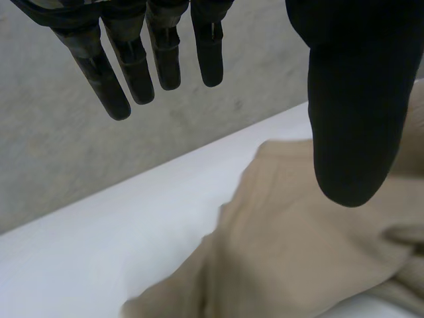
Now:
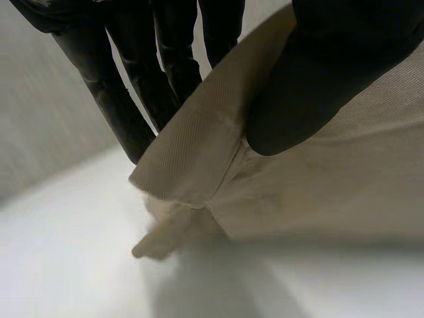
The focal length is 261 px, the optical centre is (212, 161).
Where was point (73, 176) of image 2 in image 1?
[47, 228]
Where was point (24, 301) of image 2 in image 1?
out of view
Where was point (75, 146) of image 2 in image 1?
[53, 191]
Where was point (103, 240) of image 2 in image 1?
out of view
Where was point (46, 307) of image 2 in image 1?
out of view
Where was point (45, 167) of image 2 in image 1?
[16, 215]
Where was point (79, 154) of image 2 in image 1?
[56, 200]
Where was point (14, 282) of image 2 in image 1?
out of view
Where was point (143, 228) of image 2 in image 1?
[118, 308]
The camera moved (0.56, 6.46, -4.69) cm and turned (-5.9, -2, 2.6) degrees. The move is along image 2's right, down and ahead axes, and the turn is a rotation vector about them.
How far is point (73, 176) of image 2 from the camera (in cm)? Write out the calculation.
In image 1: (47, 228)
Lens distortion: small
Without the rotation = (47, 228) rotated by (5.9, 2, -2.6) degrees = (65, 206)
Parallax in y = 206 - 176 = 30 px
Pixels from centre = 206 - 161 = 45 px
Depth = (focal length * move down - pixels from centre * move ahead) / parallax = (261 * 6.46 - 45 * (-4.69)) / 30 = (1686.06 - (-211.05)) / 30 = 1897.11 / 30 = 63.2 cm
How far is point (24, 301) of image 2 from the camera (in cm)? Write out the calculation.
In image 1: out of view, so can't triangulate
Depth by eye: about 37.4 cm
